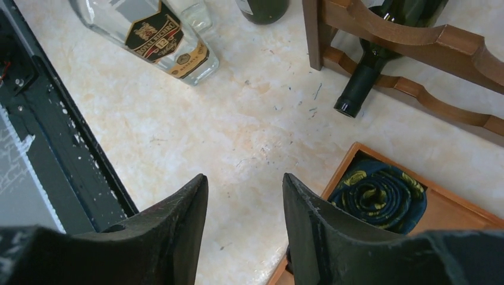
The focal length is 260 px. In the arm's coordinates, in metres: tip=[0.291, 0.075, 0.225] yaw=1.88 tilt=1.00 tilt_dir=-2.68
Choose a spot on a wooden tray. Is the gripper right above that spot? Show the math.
Wooden tray: at (452, 214)
Going straight down, the gripper lands at: (284, 175)
Offset right in the image: about 0.196 m
Offset up in the image: about -0.045 m
Image right, in the arm's axes = (cos(yaw), sin(yaw)) = (cos(1.88), sin(1.88)) = (-0.304, 0.953)
Image up, in the arm's axes = (-sin(yaw), cos(yaw)) = (-0.953, -0.304)
Move = offset right * image right + offset up * image up = 0.196 * (-0.304, 0.953) + (-0.045) * (-0.953, -0.304) = (-0.017, 0.200) m
Target = tip + move = (0.291, 0.075) + (-0.017, 0.200) = (0.274, 0.275) m
Length of the move = sqrt((-0.017)^2 + 0.200^2) = 0.201 m
Lined up (within 0.02 m)? 0.201 >= 0.02, so no
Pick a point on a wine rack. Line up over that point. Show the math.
Wine rack: at (445, 47)
Going straight down, the gripper lands at: (284, 175)
Offset right in the image: about 0.135 m
Offset up in the image: about 0.093 m
Image right, in the arm's axes = (cos(yaw), sin(yaw)) = (cos(1.88), sin(1.88)) = (-0.304, 0.953)
Image up, in the arm's axes = (-sin(yaw), cos(yaw)) = (-0.953, -0.304)
Move = offset right * image right + offset up * image up = 0.135 * (-0.304, 0.953) + 0.093 * (-0.953, -0.304) = (-0.130, 0.100) m
Target = tip + move = (0.291, 0.075) + (-0.130, 0.100) = (0.161, 0.175) m
Length of the move = sqrt((-0.130)^2 + 0.100^2) = 0.164 m
Lined up before the move (within 0.02 m)? 0.164 >= 0.02, so no
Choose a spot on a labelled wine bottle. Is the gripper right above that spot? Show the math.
Labelled wine bottle: at (263, 12)
Going straight down, the gripper lands at: (284, 175)
Offset right in the image: about -0.020 m
Offset up in the image: about 0.219 m
Image right, in the arm's axes = (cos(yaw), sin(yaw)) = (cos(1.88), sin(1.88)) = (-0.304, 0.953)
Image up, in the arm's axes = (-sin(yaw), cos(yaw)) = (-0.953, -0.304)
Move = offset right * image right + offset up * image up = -0.020 * (-0.304, 0.953) + 0.219 * (-0.953, -0.304) = (-0.203, -0.086) m
Target = tip + move = (0.291, 0.075) + (-0.203, -0.086) = (0.088, -0.011) m
Length of the move = sqrt((-0.203)^2 + (-0.086)^2) = 0.220 m
Lined up (within 0.02 m)? 0.220 >= 0.02, so no
